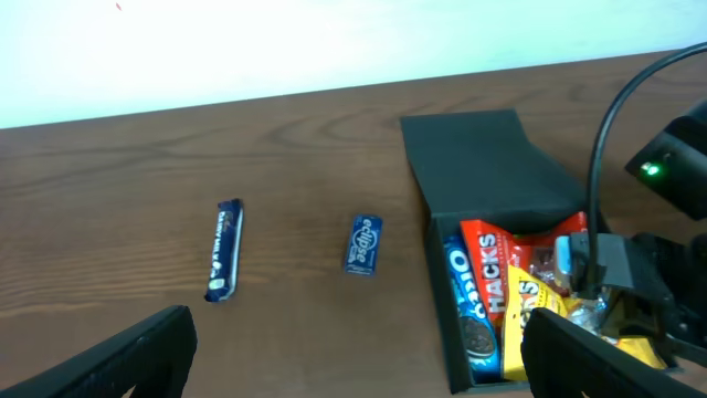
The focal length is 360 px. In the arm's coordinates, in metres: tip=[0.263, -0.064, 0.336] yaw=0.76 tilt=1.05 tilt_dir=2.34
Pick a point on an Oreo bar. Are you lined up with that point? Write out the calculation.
Oreo bar: pixel (229, 224)
Spot straight below the gripper: below the image
Offset right in the image ≈ -0.178 m
Offset up in the image ≈ 0.215 m
Image right, in the arm's axes = (cos(yaw), sin(yaw)) = (cos(0.76), sin(0.76)) = (0.725, 0.689)
Image up, in the arm's axes = (-sin(yaw), cos(yaw)) = (-0.689, 0.725)
Move = offset right × image right + offset up × image up = -0.178 × (0.725, 0.689) + 0.215 × (-0.689, 0.725) = (-0.277, 0.033) m
Goal = tip + move = (0.263, -0.064) + (-0.277, 0.033) = (-0.014, -0.031) m
Length of the move = √((-0.277)² + 0.033²) = 0.279 m
Lined up (within 0.02 m)? 0.279 ≥ 0.02, so no
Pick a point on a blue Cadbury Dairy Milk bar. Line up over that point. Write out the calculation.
Blue Cadbury Dairy Milk bar: pixel (365, 239)
Spot straight below the gripper: below the image
Offset right in the image ≈ 0.006 m
Offset up in the image ≈ 0.192 m
Image right, in the arm's axes = (cos(yaw), sin(yaw)) = (cos(0.76), sin(0.76)) = (0.725, 0.689)
Image up, in the arm's axes = (-sin(yaw), cos(yaw)) = (-0.689, 0.725)
Move = offset right × image right + offset up × image up = 0.006 × (0.725, 0.689) + 0.192 × (-0.689, 0.725) = (-0.128, 0.143) m
Goal = tip + move = (0.263, -0.064) + (-0.128, 0.143) = (0.135, 0.079) m
Length of the move = √((-0.128)² + 0.143²) = 0.192 m
Lined up before moving (within 0.02 m)? 0.192 ≥ 0.02, so no
